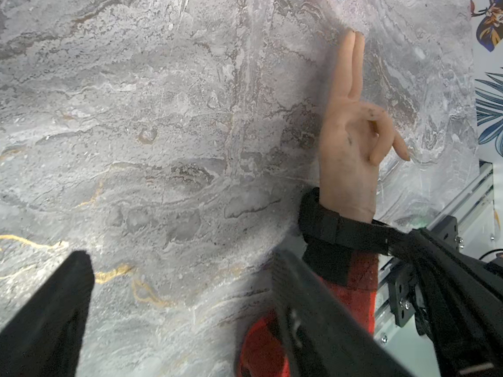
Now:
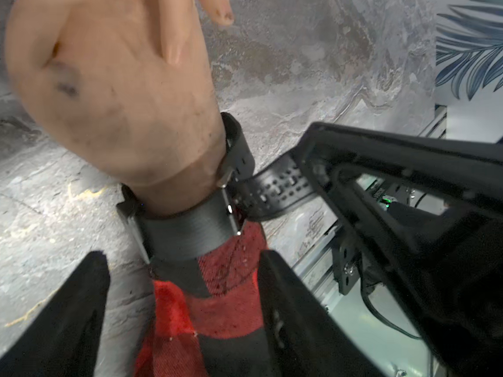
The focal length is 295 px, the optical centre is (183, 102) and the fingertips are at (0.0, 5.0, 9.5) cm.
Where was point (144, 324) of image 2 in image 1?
[259, 311]
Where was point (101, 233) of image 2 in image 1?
[237, 243]
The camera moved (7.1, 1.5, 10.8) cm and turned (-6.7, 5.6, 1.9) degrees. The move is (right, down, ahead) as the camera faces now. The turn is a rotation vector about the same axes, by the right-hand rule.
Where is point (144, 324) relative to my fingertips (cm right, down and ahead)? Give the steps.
Match in image 1: (259, 311)
Lens distortion: small
Corrected for the turn = (259, 311) rotated by (6.7, -5.6, -1.9) degrees = (230, 258)
Parallax in x = 230 - 144 = 86 px
Pixels from centre = 230 - 183 = 47 px
Depth = (focal length · move right - pixels from centre · move ahead) / parallax = (295 · 7.1 - 47 · 10.8) / 86 = (2094.5 - 507.6) / 86 = 1586.9 / 86 = 18.5 cm
Right of the camera ≈ -2.5 cm
Down from the camera ≈ 13.1 cm
From the fingertips = (right, down, depth) - fingertips = (-2.5, 13.1, 18.5) - (0.0, 5.0, 9.5) = (-2.5, 8.1, 9.0) cm
Between the fingers? no
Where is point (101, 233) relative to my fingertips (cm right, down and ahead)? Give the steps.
Match in image 1: (237, 243)
Lens distortion: small
Corrected for the turn = (237, 243) rotated by (6.7, -5.6, -1.9) degrees = (210, 200)
Parallax in x = 210 - 101 = 109 px
Pixels from centre = 210 - 183 = 27 px
Depth = (focal length · move right - pixels from centre · move ahead) / parallax = (295 · 7.1 - 27 · 10.8) / 109 = (2094.5 - 291.6) / 109 = 1802.9 / 109 = 16.5 cm
Right of the camera ≈ -4.6 cm
Down from the camera ≈ 6.9 cm
From the fingertips = (right, down, depth) - fingertips = (-4.6, 6.9, 16.5) - (0.0, 5.0, 9.5) = (-4.6, 1.9, 7.0) cm
Between the fingers? no
